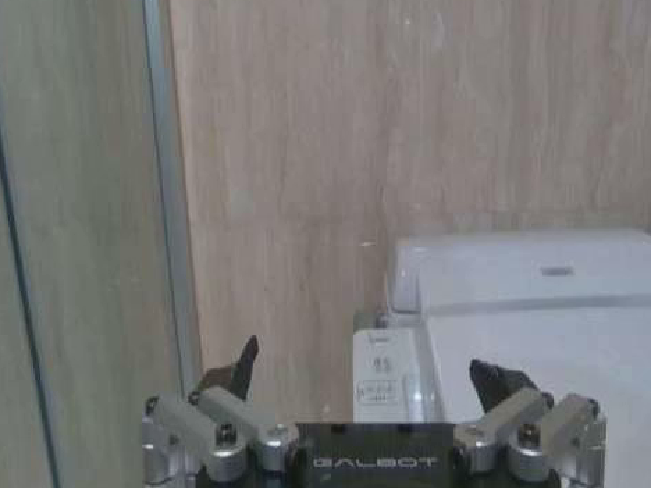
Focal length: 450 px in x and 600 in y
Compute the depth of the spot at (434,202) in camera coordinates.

I'd say 33.3 in.

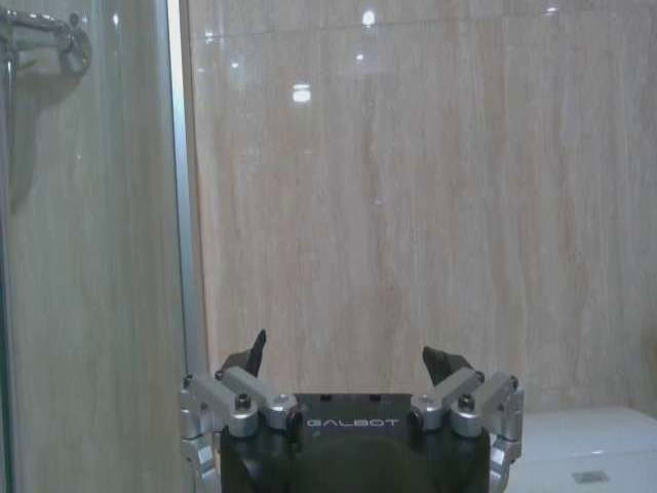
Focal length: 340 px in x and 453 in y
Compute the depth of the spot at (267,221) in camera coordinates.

I'd say 27.8 in.

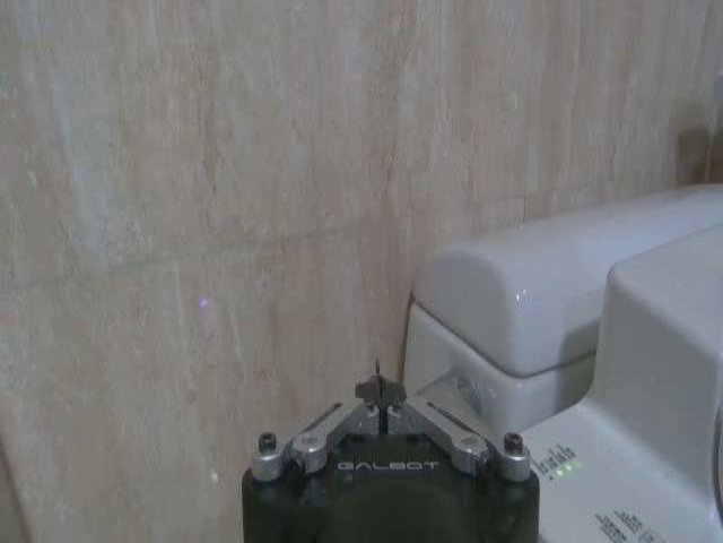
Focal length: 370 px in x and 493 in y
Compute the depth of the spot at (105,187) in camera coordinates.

I'd say 12.0 in.

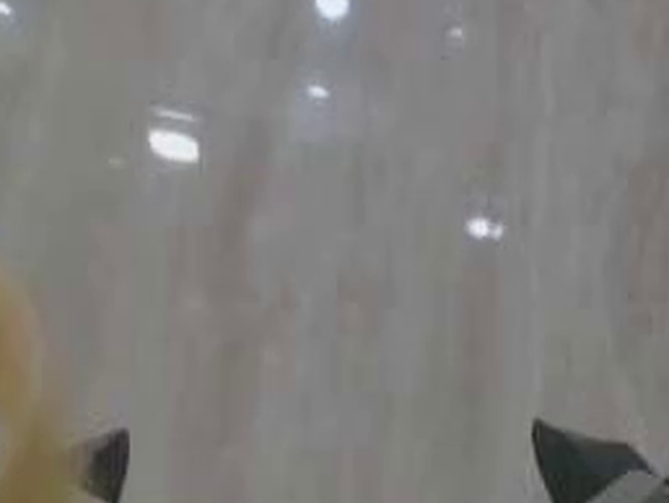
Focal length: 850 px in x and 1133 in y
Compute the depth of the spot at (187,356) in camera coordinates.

I'd say 19.2 in.

